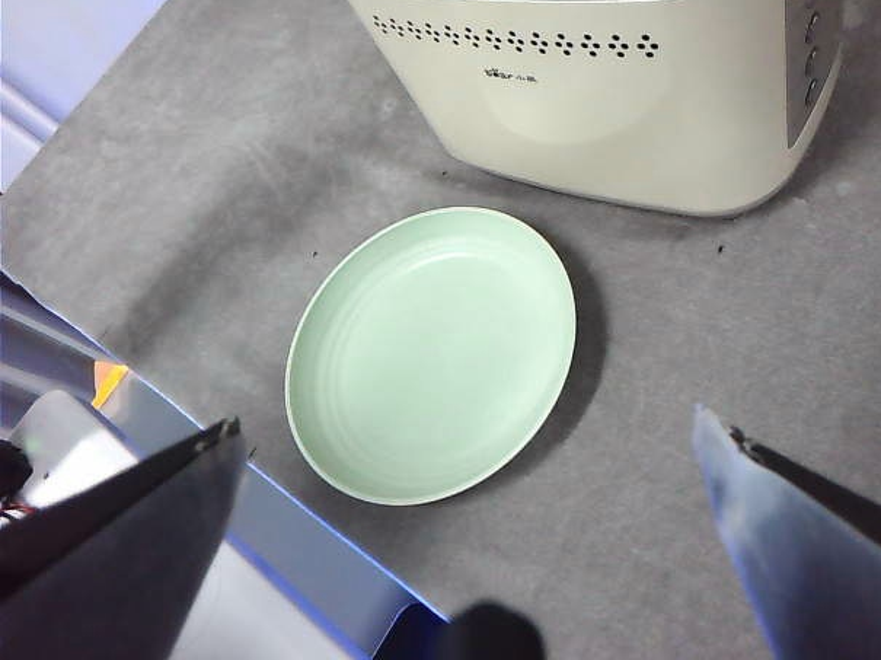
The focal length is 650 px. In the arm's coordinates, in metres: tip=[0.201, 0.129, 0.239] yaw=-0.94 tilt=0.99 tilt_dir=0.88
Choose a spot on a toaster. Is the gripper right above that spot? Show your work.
Toaster: pixel (661, 85)
Where the gripper would land: (637, 607)
Error right in the picture: about 0.054 m
Error up in the picture: about 0.194 m
Picture right, in the arm's axes = (cos(yaw), sin(yaw)) = (cos(-0.94), sin(-0.94)) = (0.590, -0.808)
Picture up, in the arm's axes = (-sin(yaw), cos(yaw)) = (0.808, 0.590)
Move = error right * picture right + error up * picture up = 0.054 * (0.590, -0.808) + 0.194 * (0.808, 0.590) = (0.189, 0.071) m
Goal = tip + move = (0.201, 0.129) + (0.189, 0.071) = (0.390, 0.200) m
Length of the move = sqrt(0.189^2 + 0.071^2) = 0.202 m
Lined up (within 0.02 m)? 0.202 >= 0.02, so no
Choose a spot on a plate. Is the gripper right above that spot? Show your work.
Plate: pixel (431, 353)
Where the gripper would land: (637, 607)
Error right in the picture: about -0.110 m
Error up in the picture: about 0.151 m
Picture right, in the arm's axes = (cos(yaw), sin(yaw)) = (cos(-0.94), sin(-0.94)) = (0.590, -0.808)
Picture up, in the arm's axes = (-sin(yaw), cos(yaw)) = (0.808, 0.590)
Move = error right * picture right + error up * picture up = -0.110 * (0.590, -0.808) + 0.151 * (0.808, 0.590) = (0.057, 0.178) m
Goal = tip + move = (0.201, 0.129) + (0.057, 0.178) = (0.258, 0.307) m
Length of the move = sqrt(0.057^2 + 0.178^2) = 0.187 m
Lined up (within 0.02 m)? 0.187 >= 0.02, so no
